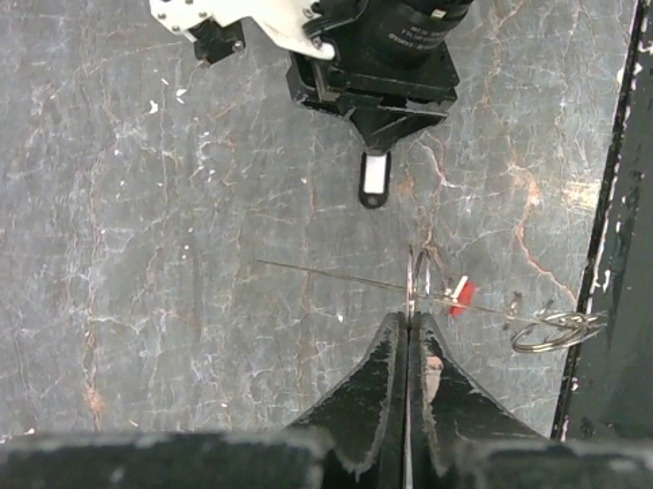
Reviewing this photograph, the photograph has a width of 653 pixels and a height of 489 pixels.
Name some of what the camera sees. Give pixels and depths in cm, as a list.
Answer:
- red key (463, 297): 39.7 cm

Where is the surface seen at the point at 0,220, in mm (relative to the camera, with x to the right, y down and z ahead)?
(-258, -19, 512)

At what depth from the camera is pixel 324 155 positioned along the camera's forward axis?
0.441 meters

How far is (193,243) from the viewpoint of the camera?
1.513 ft

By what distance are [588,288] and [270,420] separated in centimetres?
24.2

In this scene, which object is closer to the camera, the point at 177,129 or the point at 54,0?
the point at 177,129

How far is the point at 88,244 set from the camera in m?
0.486

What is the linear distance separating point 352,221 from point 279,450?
396mm

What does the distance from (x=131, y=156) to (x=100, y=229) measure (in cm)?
6.2

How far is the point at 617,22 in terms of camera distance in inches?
15.47

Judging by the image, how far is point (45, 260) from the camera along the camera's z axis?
495mm

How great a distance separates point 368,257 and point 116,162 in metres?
0.219

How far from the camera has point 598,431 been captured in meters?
0.359

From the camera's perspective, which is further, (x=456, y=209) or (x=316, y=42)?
(x=456, y=209)

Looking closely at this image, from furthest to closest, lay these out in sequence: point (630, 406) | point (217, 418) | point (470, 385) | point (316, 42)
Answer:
1. point (217, 418)
2. point (630, 406)
3. point (316, 42)
4. point (470, 385)

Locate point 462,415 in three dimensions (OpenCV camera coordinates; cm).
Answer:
(2.0, 2.5, 8.2)

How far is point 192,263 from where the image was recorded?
1.507 feet

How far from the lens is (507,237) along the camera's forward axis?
15.55 inches
